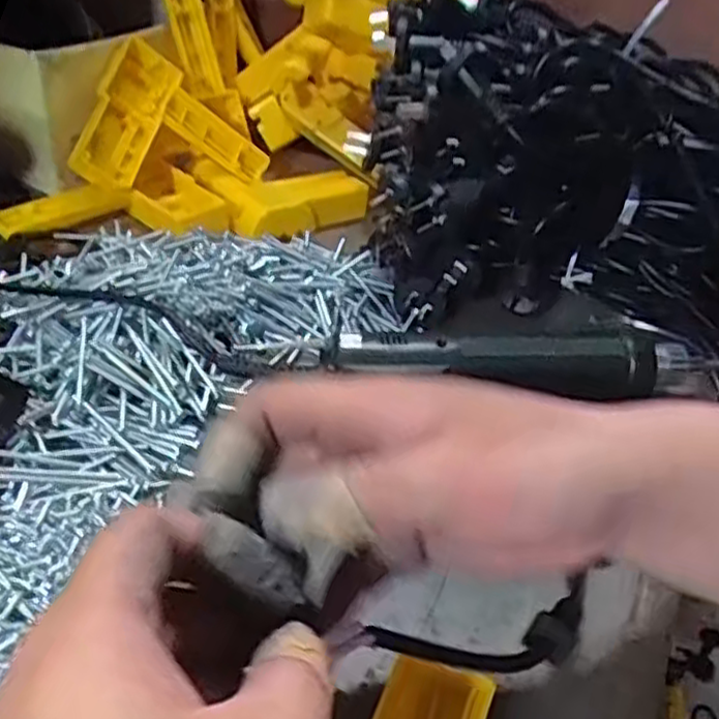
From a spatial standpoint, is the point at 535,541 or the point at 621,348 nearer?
the point at 535,541

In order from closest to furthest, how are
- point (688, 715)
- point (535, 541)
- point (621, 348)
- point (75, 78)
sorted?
point (535, 541) < point (621, 348) < point (75, 78) < point (688, 715)

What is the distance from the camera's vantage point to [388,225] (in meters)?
0.500

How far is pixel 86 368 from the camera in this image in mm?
403

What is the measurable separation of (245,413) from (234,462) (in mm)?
16

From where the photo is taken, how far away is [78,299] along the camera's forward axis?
430 mm

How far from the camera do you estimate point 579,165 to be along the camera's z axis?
18.51 inches

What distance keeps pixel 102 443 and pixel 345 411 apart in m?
0.205

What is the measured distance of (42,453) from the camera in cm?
37.4

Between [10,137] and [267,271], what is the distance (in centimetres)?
26.4

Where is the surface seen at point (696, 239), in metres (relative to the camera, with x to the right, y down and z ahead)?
(0.205, -0.073, 0.465)

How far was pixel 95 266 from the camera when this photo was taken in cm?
47.6

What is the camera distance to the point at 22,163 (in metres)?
0.616

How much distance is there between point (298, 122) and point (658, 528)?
54.1 centimetres

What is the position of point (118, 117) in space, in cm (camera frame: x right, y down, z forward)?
(-19.2, -19.2, 60.7)

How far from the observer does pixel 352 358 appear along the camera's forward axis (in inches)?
16.41

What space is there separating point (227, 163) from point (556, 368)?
372 millimetres

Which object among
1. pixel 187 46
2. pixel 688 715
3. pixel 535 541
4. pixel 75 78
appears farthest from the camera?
pixel 688 715

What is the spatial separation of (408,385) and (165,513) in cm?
7.8

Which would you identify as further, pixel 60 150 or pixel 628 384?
pixel 60 150

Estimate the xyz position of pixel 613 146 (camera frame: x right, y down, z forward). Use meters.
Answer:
(0.150, -0.126, 0.452)

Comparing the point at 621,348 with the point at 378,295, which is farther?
the point at 378,295

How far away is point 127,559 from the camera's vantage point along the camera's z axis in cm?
17.8
